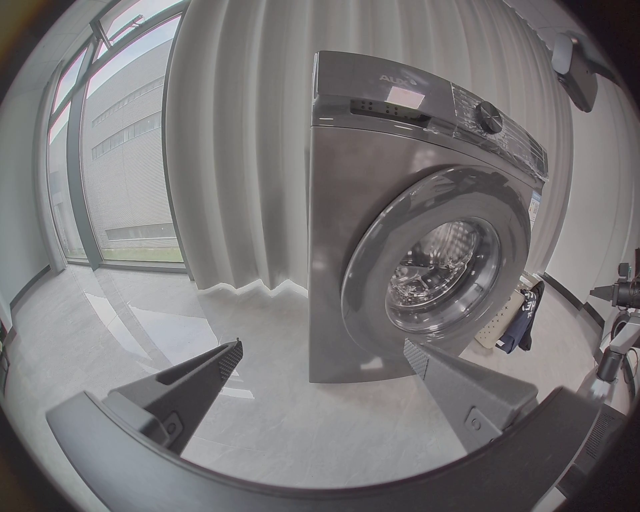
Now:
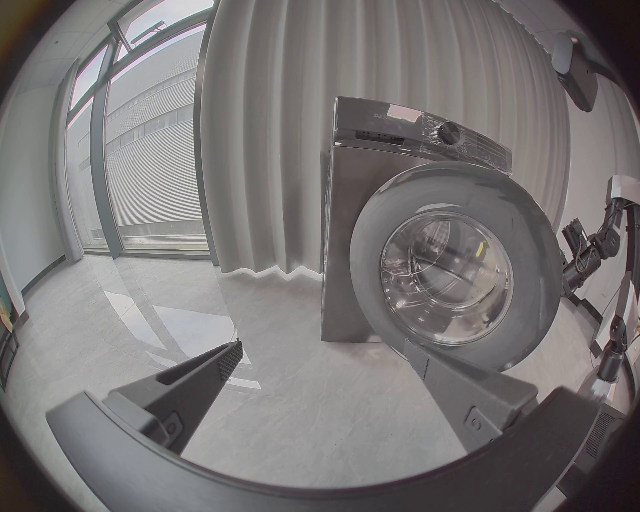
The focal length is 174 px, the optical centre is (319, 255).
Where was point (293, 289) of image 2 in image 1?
[277, 311]
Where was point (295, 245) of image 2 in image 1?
[279, 257]
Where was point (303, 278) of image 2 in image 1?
[289, 296]
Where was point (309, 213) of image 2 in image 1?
[293, 222]
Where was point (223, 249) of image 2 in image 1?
[198, 262]
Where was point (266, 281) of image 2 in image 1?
[247, 301]
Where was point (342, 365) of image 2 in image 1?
[335, 410]
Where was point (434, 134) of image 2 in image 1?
[470, 117]
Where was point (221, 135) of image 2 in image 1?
[189, 131]
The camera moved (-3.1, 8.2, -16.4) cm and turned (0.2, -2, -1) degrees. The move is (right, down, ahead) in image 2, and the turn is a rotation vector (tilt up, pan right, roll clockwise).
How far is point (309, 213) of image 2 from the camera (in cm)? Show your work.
Match in image 1: (293, 222)
Lens distortion: small
Without the rotation = (293, 222) rotated by (-0.2, 2, 1) degrees = (300, 222)
Disparity in x = 300 − 309 = -9 px, too small to triangulate
Depth ≈ 99.8 cm
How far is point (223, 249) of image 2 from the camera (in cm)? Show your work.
Match in image 1: (198, 262)
Lens distortion: too large to triangulate
Depth ≈ 104.8 cm
